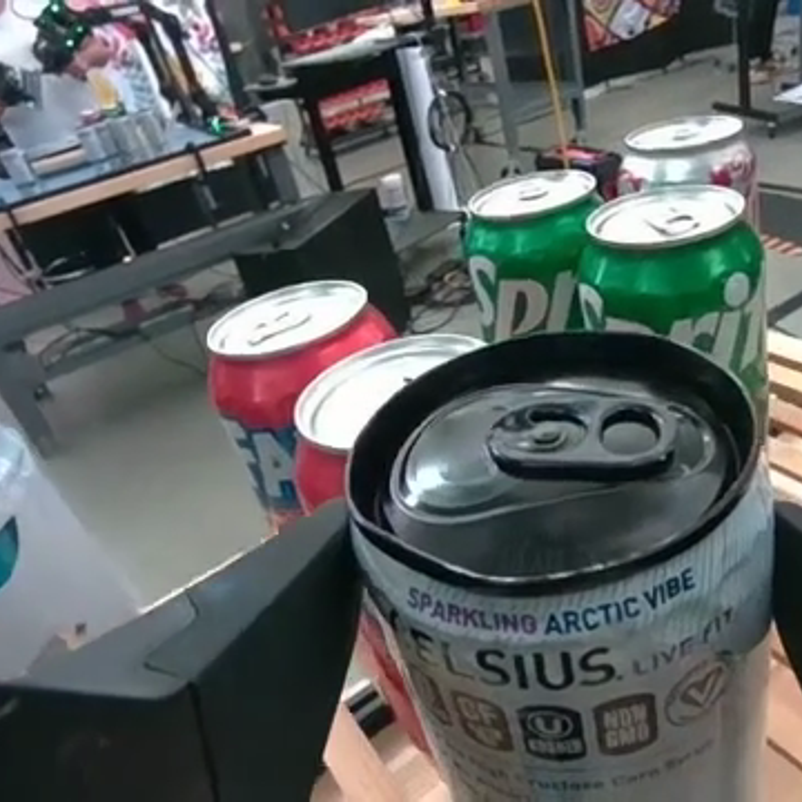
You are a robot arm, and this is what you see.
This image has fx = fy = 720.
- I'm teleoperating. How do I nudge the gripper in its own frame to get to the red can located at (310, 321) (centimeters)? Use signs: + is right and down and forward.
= -6.8, -0.5, +11.9
